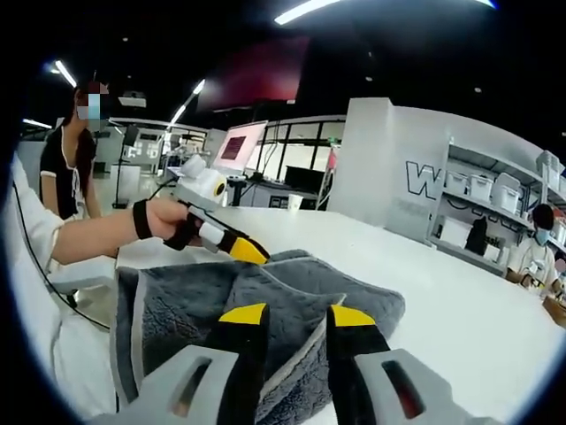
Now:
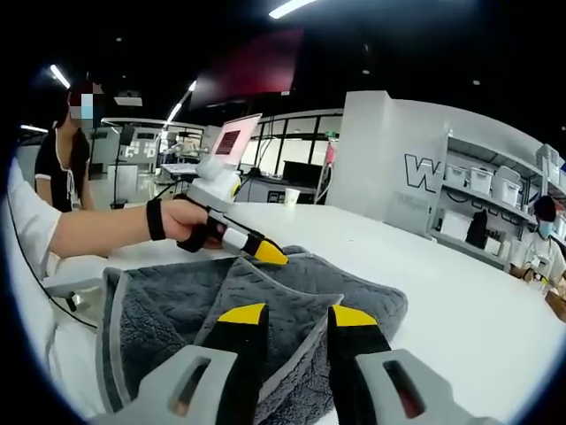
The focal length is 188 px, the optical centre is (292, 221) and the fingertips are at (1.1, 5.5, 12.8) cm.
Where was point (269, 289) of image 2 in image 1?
[277, 290]
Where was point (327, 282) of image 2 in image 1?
[330, 283]
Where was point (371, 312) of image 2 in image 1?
[370, 312]
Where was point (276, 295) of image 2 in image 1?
[284, 295]
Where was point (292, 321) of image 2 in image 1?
[299, 318]
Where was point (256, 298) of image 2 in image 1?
[266, 297]
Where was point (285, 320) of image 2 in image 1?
[292, 316]
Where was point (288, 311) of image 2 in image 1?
[295, 309]
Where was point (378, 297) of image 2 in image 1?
[378, 298]
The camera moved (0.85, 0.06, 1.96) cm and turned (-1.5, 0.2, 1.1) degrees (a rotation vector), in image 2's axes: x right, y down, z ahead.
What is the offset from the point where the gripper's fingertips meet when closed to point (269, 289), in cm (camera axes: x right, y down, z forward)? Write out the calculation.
Match in image 1: (277, 290)
Lens distortion: small
Corrected for the turn = (277, 290) rotated by (1.5, -0.2, -1.1) degrees = (278, 285)
Disparity in x = 278 - 269 = 9 px, too small to triangulate
Depth ≈ 20.1 cm
Right of the camera ≈ -2.6 cm
Down from the camera ≈ 7.7 cm
Offset = (right, down, depth) - fingertips = (-2.6, 7.7, 20.1) - (1.1, 5.5, 12.8) = (-3.7, 2.2, 7.3) cm
Between the fingers? no
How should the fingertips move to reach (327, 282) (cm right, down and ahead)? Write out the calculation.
Match in image 1: (330, 283)
Lens distortion: small
Corrected for the turn = (330, 283) rotated by (1.5, -0.2, -1.1) degrees = (330, 277)
Disparity in y = 277 - 282 = -5 px, too small to triangulate
Depth ≈ 25.0 cm
Right of the camera ≈ 4.9 cm
Down from the camera ≈ 8.5 cm
Offset = (right, down, depth) - fingertips = (4.9, 8.5, 25.0) - (1.1, 5.5, 12.8) = (3.8, 3.0, 12.2) cm
Between the fingers? no
